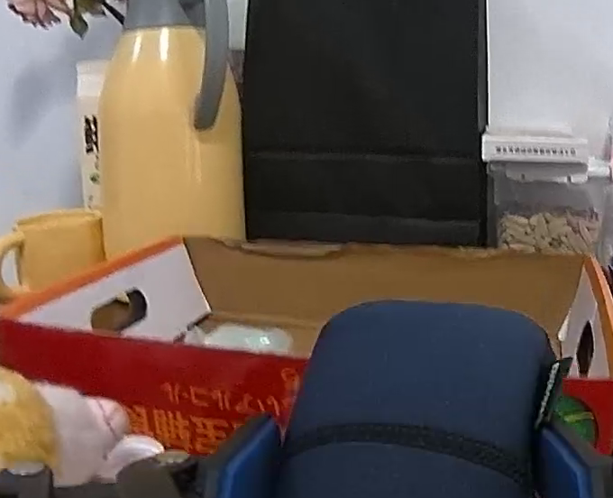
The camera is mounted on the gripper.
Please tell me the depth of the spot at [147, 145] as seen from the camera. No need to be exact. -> 0.58 m
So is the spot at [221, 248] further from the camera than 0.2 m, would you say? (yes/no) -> yes
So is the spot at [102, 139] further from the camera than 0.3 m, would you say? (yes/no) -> yes
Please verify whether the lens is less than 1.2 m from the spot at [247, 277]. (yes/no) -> yes
